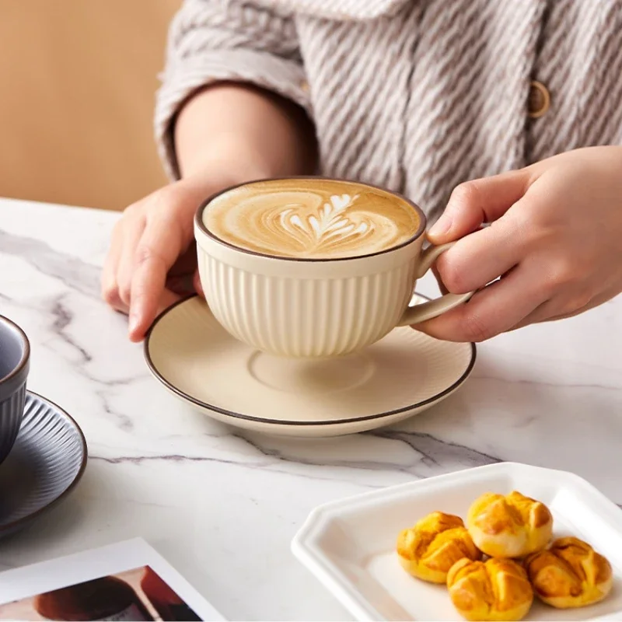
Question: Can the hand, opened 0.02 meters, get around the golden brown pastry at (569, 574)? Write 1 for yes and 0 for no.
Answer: 0

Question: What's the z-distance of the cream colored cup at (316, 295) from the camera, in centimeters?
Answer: It's about 61.3 centimeters away.

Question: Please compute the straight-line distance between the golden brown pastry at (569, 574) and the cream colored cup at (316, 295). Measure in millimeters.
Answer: I get 171 millimeters.

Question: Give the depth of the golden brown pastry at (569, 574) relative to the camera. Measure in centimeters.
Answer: Its depth is about 52.3 centimeters.

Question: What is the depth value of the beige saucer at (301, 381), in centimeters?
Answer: Close to 66.3 centimeters.

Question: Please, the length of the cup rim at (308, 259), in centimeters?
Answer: Around 10.8 centimeters, longest side.

